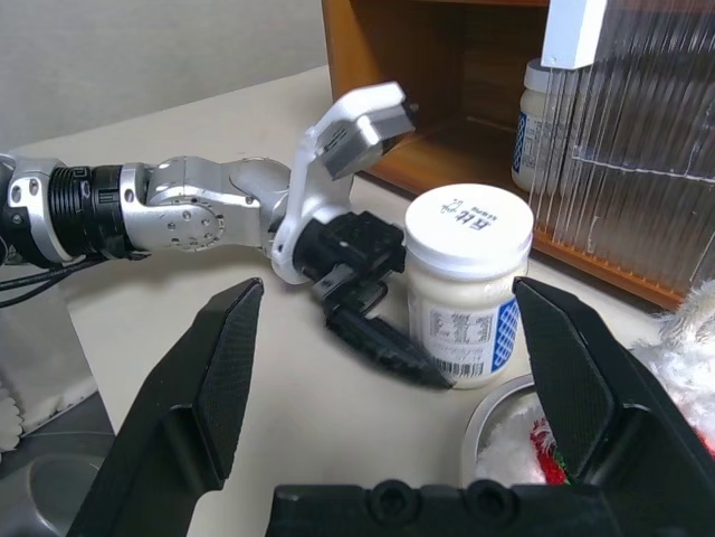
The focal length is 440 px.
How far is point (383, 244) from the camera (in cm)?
23.7
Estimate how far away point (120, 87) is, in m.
0.840
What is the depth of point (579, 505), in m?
0.058
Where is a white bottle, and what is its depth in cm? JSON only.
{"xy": [467, 229], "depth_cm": 18.6}
